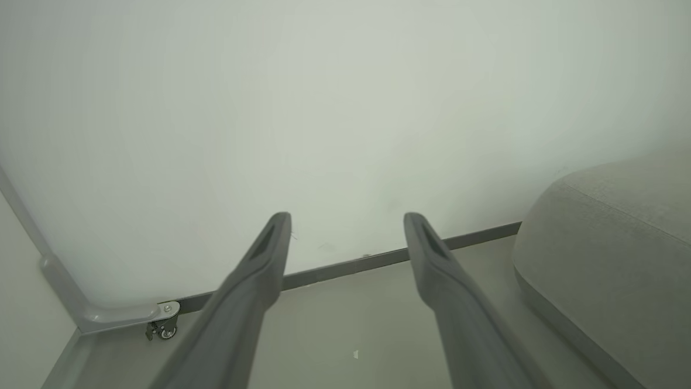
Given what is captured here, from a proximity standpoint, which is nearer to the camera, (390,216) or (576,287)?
(576,287)

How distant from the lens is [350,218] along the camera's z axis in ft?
2.397

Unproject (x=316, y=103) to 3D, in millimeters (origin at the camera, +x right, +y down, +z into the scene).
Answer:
(-59, -186, 581)

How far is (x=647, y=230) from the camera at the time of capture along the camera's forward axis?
38.6 centimetres

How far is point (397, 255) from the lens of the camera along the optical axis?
82.8 cm

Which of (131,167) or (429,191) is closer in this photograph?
(131,167)

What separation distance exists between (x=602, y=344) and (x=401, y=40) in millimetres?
654

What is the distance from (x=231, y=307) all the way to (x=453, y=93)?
687mm

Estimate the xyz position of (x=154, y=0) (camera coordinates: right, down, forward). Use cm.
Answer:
(-31.0, -31.5, 44.2)

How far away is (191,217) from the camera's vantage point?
624 mm

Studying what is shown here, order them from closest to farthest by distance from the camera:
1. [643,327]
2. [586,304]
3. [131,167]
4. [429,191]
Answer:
1. [643,327]
2. [586,304]
3. [131,167]
4. [429,191]

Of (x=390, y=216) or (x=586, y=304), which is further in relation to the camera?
(x=390, y=216)

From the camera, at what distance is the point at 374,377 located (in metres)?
0.565

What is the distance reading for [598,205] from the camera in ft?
1.479

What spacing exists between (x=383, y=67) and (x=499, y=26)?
0.278 metres

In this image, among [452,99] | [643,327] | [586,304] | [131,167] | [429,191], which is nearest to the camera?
[643,327]

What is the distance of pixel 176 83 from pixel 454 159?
25.00 inches

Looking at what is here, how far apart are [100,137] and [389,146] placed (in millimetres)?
569

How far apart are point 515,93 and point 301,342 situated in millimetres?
775

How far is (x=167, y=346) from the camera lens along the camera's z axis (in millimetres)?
640

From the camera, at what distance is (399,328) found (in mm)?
656

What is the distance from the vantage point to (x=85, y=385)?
57.2cm

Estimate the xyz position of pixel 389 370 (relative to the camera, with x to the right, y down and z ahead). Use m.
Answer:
(0.088, 0.349, 0.574)
